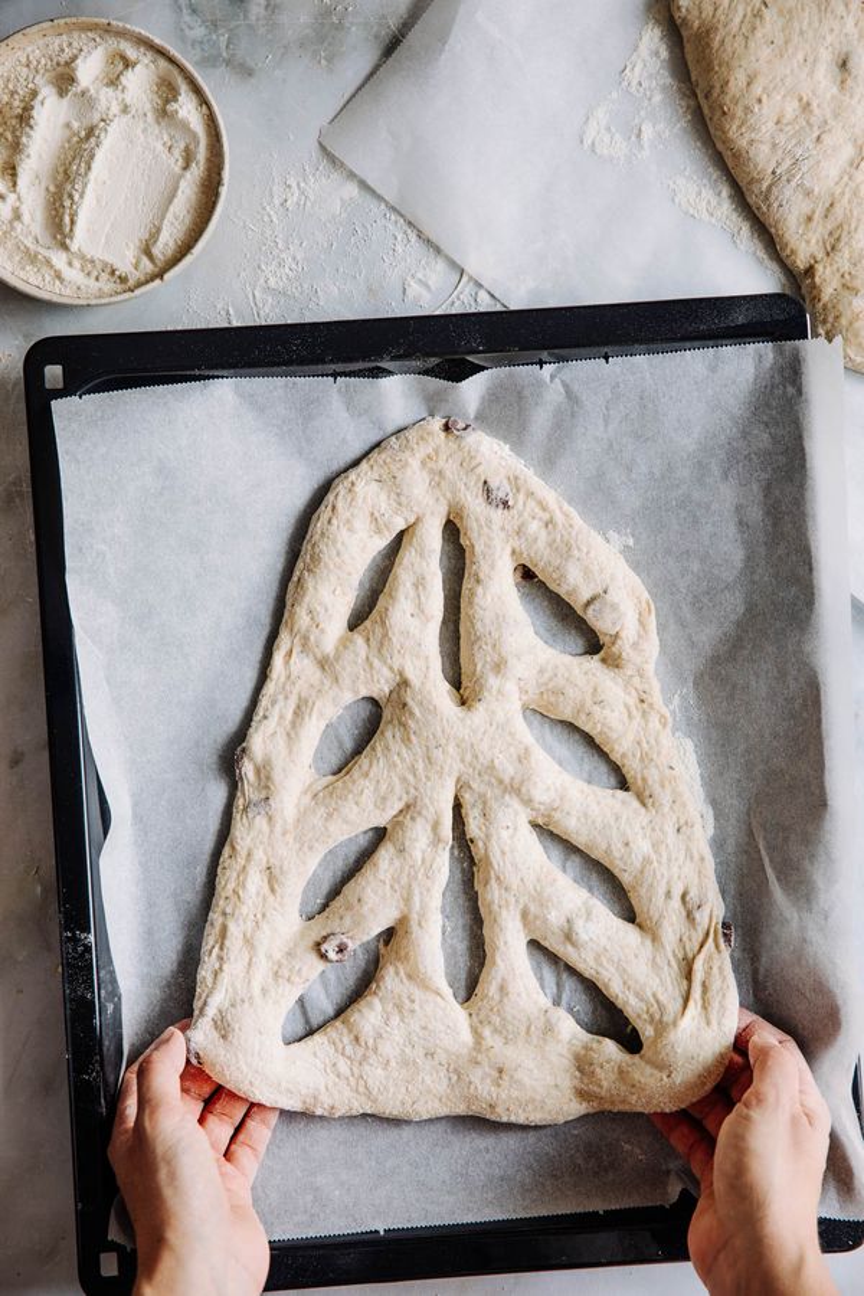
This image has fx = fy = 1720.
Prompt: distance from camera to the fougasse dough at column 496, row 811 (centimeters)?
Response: 80.9 centimeters

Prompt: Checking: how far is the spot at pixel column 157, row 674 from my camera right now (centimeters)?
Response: 81.0 centimeters

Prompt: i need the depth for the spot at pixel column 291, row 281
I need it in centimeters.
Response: 86.7 centimeters

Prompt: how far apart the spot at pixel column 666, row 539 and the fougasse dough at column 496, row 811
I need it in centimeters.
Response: 15.4 centimeters

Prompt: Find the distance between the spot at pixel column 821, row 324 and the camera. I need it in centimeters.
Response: 85.2 centimeters

